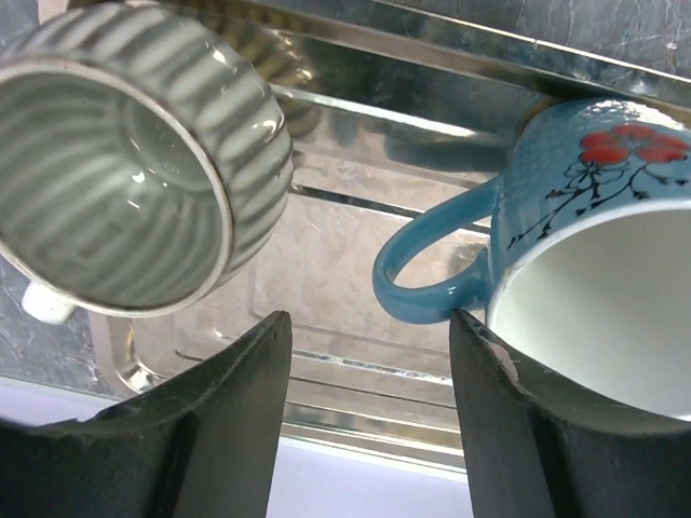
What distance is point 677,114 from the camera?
18.1cm

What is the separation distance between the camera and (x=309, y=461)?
407 mm

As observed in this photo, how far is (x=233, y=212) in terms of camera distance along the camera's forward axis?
142 millimetres

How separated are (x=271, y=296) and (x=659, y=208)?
19.7 cm

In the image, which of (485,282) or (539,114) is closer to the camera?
(485,282)

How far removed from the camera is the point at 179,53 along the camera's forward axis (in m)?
0.138

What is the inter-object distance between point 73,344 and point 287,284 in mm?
149

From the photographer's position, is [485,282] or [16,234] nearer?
[485,282]

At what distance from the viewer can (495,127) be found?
7.74 inches

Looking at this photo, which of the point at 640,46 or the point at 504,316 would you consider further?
the point at 640,46

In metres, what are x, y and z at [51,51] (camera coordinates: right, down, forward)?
(-0.077, -0.054, 0.126)

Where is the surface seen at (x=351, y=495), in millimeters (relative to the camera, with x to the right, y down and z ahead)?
(5, 200, 391)

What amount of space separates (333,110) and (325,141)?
0.015 meters

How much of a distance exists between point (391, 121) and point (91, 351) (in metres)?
0.237

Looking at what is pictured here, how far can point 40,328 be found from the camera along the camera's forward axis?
29.3cm

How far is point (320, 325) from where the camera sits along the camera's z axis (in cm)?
26.9

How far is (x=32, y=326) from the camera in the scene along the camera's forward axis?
0.292m

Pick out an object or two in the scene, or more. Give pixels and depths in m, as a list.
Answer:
- metal tray (363,248): 0.237 m
